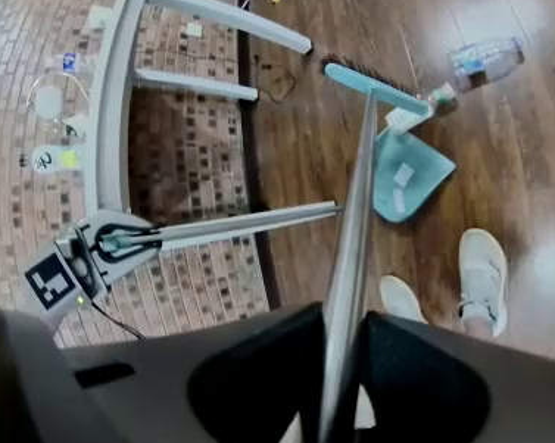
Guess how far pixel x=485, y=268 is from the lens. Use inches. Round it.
15 in.

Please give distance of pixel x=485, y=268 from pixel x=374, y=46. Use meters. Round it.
0.78 m.

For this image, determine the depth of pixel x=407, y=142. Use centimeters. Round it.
53 cm.

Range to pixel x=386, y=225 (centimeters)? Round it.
67 cm.

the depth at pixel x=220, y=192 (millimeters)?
1223 mm.

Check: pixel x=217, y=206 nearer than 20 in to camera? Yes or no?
No.

